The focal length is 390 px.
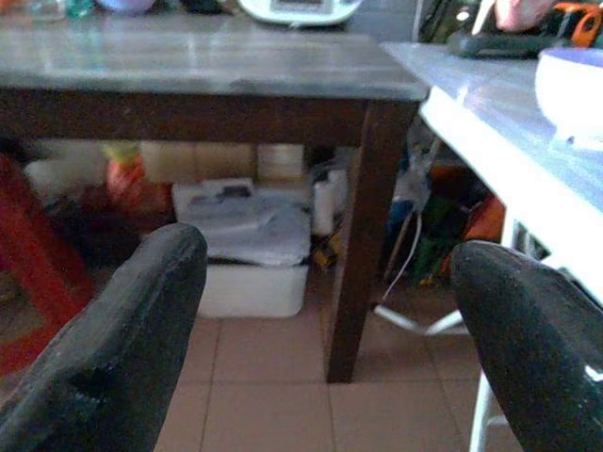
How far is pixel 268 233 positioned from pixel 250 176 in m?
0.20

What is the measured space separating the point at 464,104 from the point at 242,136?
0.854 ft

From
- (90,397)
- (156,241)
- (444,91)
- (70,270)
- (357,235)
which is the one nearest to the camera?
(90,397)

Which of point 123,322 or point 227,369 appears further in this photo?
point 227,369

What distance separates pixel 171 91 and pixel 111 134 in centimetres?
10.5

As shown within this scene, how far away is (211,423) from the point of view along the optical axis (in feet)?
2.66

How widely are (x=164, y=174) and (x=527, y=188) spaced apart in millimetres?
928

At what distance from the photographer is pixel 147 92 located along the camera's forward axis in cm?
42.8

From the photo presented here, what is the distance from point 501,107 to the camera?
39.7 cm

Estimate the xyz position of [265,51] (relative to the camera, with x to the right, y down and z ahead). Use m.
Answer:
(-0.058, -0.253, 0.550)

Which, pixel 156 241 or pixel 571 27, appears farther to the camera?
pixel 571 27

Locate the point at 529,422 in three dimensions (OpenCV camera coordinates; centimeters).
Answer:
(4.2, 3.7, 7.1)

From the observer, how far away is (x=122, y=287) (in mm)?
69

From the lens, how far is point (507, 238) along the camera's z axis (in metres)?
0.54

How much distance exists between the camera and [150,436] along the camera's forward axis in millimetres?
71

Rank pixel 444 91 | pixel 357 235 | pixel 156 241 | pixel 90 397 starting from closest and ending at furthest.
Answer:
pixel 90 397, pixel 156 241, pixel 444 91, pixel 357 235

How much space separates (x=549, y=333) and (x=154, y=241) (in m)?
0.08

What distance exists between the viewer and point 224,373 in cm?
90.2

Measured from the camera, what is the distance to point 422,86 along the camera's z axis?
0.46 meters

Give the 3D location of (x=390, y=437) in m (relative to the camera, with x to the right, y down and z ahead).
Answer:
(0.181, 0.449, 0.799)

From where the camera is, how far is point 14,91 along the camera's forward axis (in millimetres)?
422

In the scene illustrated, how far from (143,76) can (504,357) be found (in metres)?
0.45

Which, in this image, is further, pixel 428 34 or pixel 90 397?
pixel 428 34
